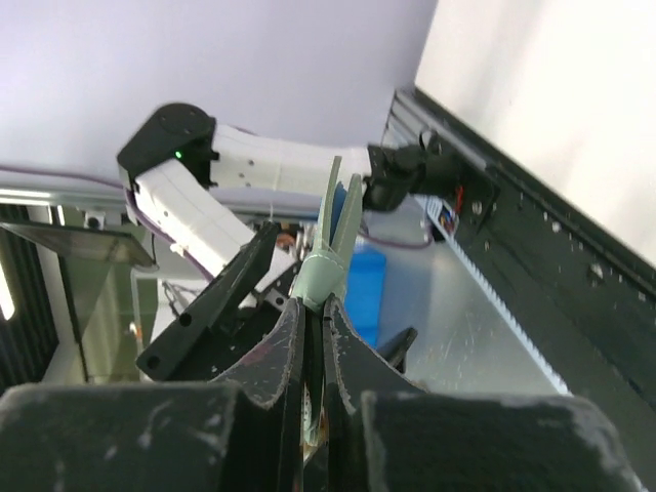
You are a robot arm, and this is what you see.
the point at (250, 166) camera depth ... 19 inches.
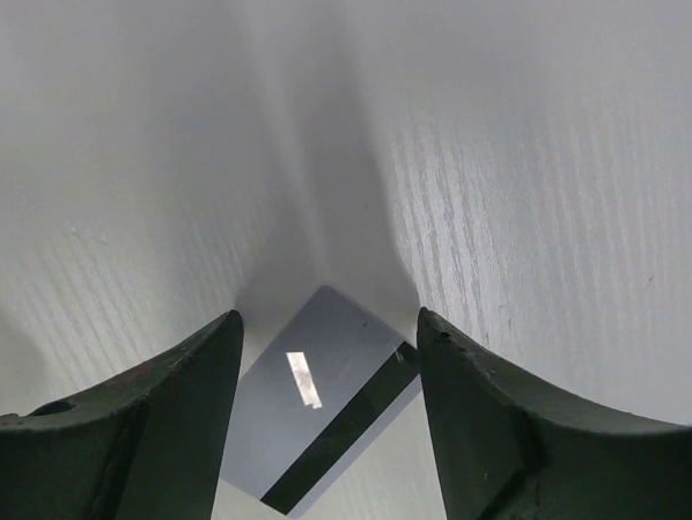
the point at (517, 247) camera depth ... 6 inches.
